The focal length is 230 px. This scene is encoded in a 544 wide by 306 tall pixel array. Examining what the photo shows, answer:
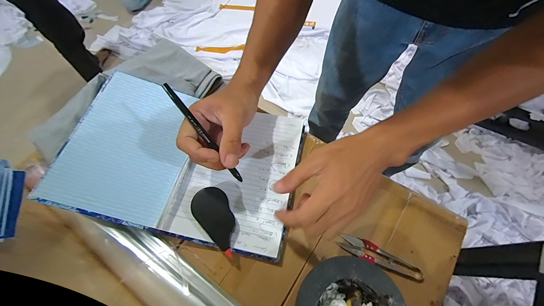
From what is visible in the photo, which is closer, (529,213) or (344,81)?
(344,81)

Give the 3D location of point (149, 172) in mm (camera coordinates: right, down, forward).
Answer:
(-171, 28, 320)

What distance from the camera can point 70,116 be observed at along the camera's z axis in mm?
357

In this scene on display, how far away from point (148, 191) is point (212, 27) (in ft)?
5.36

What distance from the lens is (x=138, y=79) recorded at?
35.4cm

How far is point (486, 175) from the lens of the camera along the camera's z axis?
3.514ft

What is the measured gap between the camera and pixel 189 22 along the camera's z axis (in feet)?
5.20

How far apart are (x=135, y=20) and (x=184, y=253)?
188.3 cm

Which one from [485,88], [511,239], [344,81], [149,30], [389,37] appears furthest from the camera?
[149,30]

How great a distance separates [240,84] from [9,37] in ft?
7.66

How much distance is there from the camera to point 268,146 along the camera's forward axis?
0.35 metres

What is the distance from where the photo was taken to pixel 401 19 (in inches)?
18.03

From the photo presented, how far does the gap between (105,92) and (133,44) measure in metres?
1.49

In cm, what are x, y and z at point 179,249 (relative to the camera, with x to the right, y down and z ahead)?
(-12.3, 12.7, 30.4)

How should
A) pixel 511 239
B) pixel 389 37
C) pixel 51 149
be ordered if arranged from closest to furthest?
pixel 51 149
pixel 389 37
pixel 511 239

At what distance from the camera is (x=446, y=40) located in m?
0.43

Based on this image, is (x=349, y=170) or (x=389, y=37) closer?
(x=349, y=170)

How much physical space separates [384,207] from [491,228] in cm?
102.1

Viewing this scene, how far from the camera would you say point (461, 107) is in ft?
0.81

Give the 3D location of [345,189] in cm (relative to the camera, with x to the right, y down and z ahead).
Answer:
(7.7, 3.9, 24.1)

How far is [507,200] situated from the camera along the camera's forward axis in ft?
3.37

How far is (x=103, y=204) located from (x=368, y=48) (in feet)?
1.97

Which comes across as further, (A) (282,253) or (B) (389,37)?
(B) (389,37)
